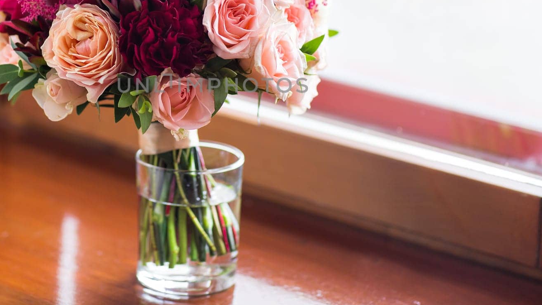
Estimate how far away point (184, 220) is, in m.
1.32
